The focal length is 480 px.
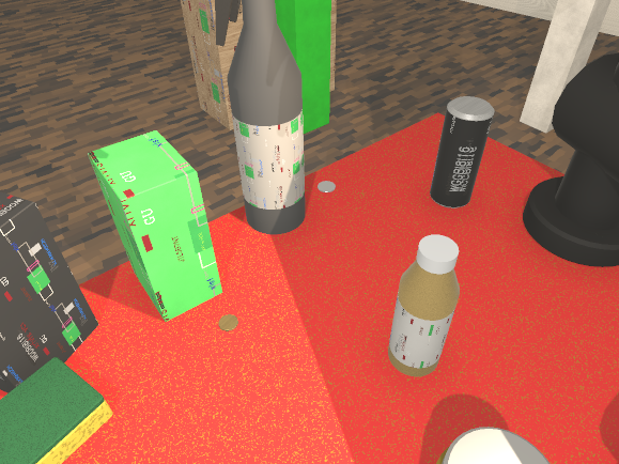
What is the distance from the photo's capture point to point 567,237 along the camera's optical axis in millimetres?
528

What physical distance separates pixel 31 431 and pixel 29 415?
15mm

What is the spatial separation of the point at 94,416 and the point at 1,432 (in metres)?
0.07

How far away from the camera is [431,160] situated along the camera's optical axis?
0.70 m

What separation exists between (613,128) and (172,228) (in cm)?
42.5

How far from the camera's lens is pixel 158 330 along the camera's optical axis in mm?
483

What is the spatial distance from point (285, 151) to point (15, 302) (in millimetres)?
285

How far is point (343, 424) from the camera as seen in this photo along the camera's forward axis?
1.335ft

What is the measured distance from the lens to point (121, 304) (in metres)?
0.51

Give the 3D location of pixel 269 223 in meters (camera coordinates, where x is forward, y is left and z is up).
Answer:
(0.574, 0.048, 0.010)

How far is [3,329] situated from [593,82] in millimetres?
586

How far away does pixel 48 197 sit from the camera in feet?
5.36

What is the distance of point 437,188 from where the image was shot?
23.92 inches

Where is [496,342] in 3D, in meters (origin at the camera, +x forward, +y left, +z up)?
(0.466, -0.184, -0.109)

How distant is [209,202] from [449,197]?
112.4 cm

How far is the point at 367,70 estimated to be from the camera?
235.0 cm

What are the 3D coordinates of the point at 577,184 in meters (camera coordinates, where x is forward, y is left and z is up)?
(0.521, -0.295, 0.052)

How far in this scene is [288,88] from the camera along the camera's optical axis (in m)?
0.47
